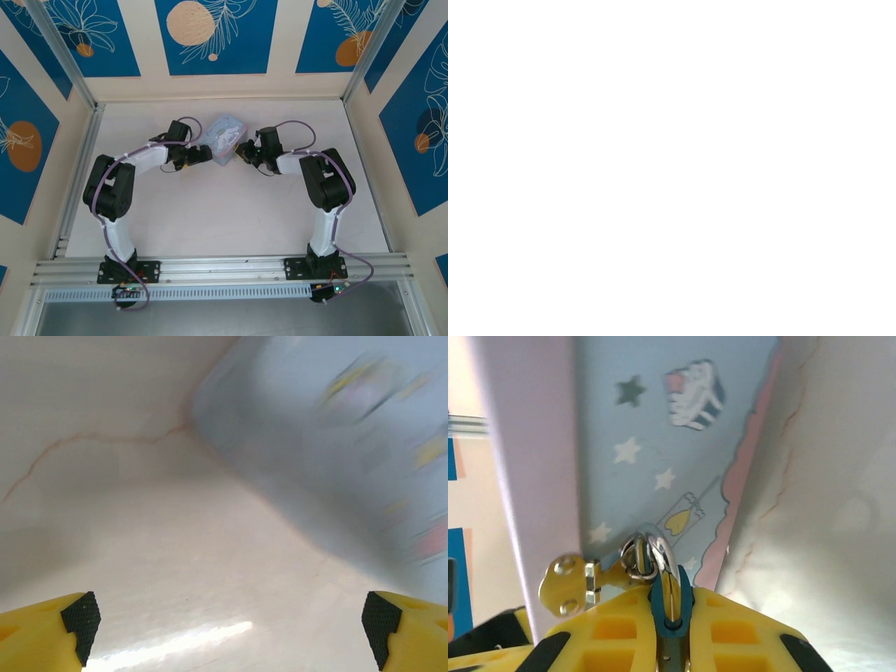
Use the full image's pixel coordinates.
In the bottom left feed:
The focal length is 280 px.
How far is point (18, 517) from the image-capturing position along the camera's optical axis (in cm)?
9.9

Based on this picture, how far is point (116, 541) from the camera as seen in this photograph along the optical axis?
11.6 centimetres

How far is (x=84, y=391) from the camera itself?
0.105 m

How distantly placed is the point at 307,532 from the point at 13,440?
146 mm

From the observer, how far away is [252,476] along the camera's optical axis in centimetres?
14.3

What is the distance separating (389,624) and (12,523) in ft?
0.425

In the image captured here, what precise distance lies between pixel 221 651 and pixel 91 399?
135mm

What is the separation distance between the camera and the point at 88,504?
110 mm

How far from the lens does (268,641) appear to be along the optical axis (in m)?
0.159

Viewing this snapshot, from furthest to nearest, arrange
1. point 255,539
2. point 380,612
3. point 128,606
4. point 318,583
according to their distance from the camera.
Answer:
point 318,583 → point 255,539 → point 128,606 → point 380,612

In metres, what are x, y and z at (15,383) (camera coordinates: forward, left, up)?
(0.095, 0.073, 0.042)

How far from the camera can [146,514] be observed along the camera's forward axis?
120 millimetres

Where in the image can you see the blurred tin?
(350, 441)

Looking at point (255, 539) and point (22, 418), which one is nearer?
point (22, 418)

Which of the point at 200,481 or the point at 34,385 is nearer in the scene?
the point at 34,385

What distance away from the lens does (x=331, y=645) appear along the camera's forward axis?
185mm

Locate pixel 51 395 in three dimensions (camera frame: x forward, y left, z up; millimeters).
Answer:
(100, 63, 40)
